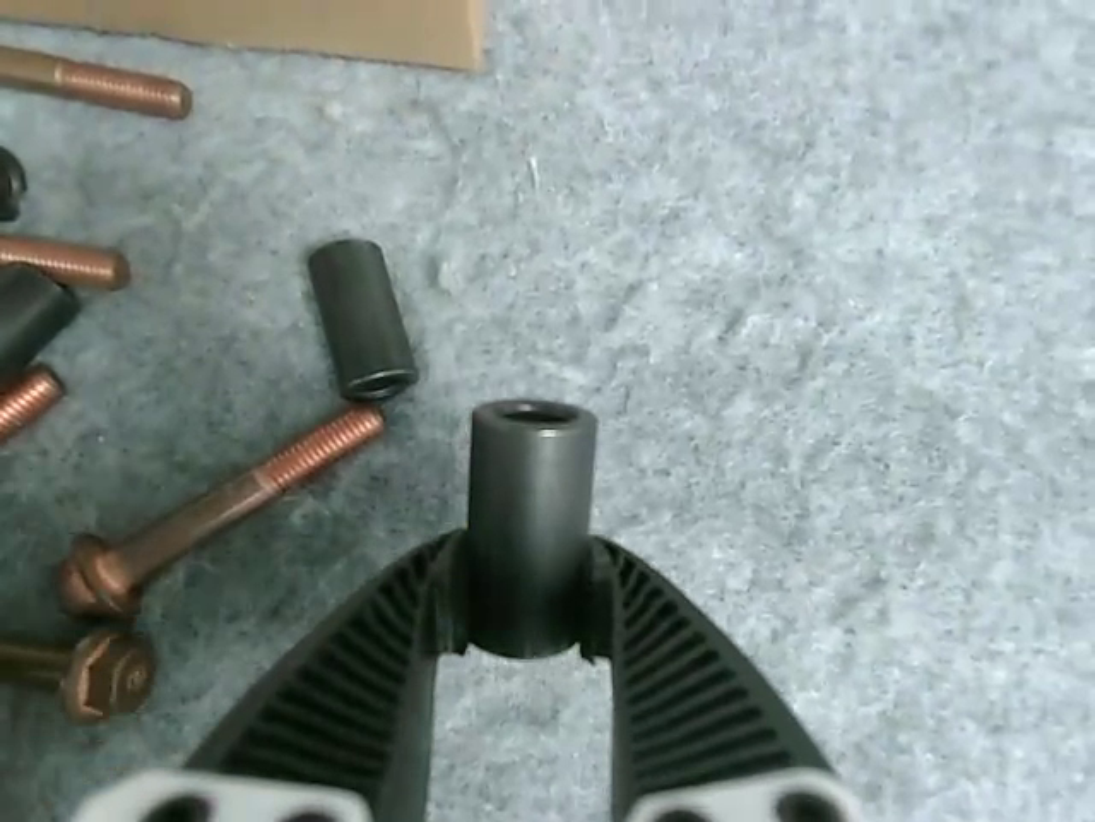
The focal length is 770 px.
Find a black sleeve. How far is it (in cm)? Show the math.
Position in the image: (532, 504)
Opposite edges: (520, 658), (535, 402)
Span in pixels = sqrt((535 - 520)^2 + (658 - 402)^2) = 256 px
Actual span ≈ 4.0 cm
Depth = focal length * actual span / span in pixels = 770 * 4.0 / 256 = 12.0 cm
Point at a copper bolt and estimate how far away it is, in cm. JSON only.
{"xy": [224, 504], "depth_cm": 16.7}
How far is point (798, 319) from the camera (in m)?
0.190
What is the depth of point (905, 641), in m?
0.172
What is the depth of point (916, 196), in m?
0.199
